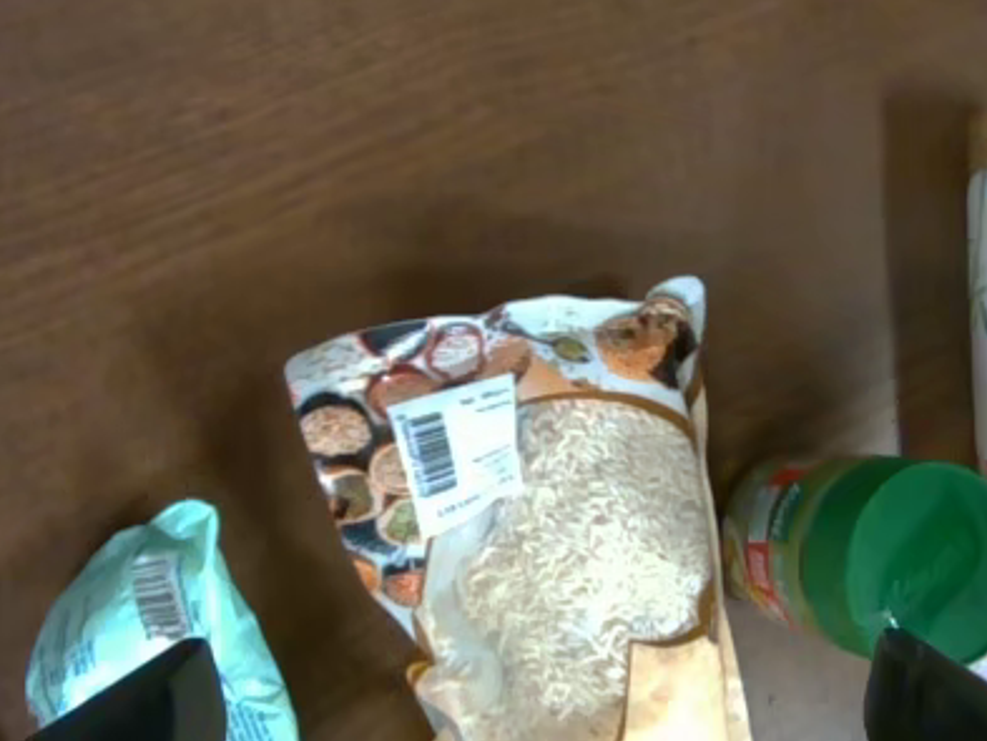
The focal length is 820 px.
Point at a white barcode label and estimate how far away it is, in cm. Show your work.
Pixel: (455, 425)
Edge pixels: (448, 389), (481, 510)
Span in pixels = sqrt((481 - 448)**2 + (510 - 389)**2) = 125 px
Real span ~ 3.9 cm
Depth = focal length * real span / span in pixels = 820 * 3.9 / 125 = 25.6 cm
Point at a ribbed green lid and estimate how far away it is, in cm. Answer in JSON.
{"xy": [912, 543], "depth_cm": 24.6}
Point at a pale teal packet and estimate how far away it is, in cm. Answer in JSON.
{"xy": [154, 594], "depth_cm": 23.1}
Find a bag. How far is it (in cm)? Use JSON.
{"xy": [506, 423], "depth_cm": 26.7}
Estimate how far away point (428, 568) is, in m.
0.240
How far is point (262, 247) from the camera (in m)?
0.279
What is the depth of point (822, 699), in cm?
32.9
